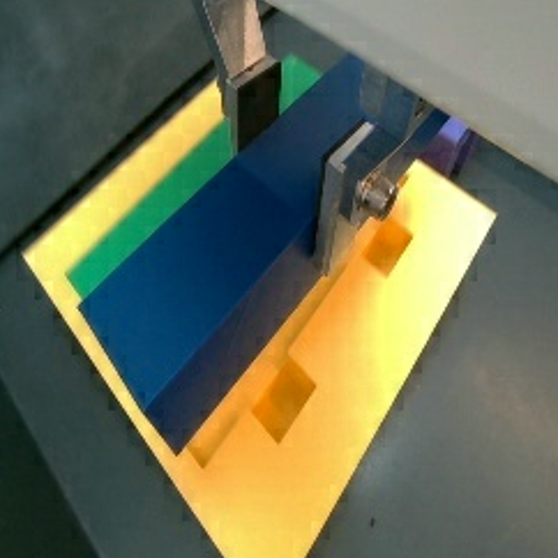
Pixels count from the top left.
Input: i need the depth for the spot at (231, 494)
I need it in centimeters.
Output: 18 cm.
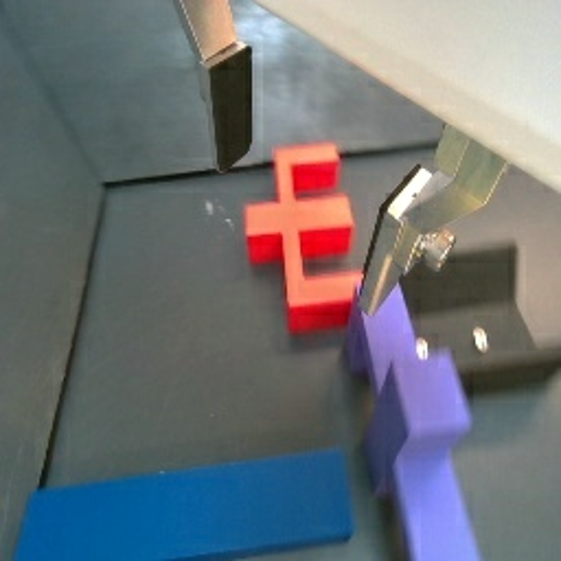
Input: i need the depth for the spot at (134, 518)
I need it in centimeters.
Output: 21 cm.
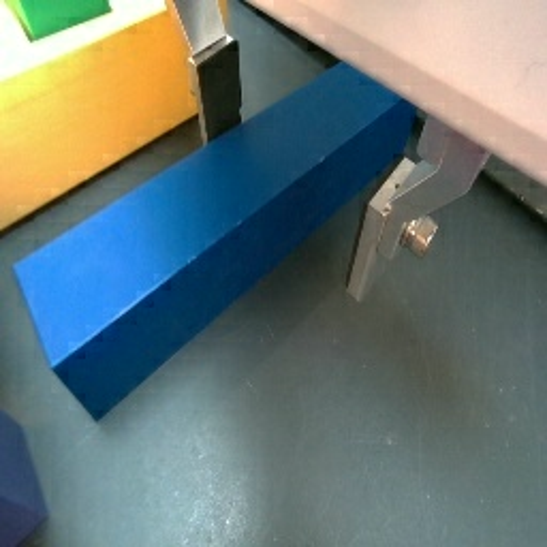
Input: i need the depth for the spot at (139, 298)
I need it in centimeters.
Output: 11 cm.
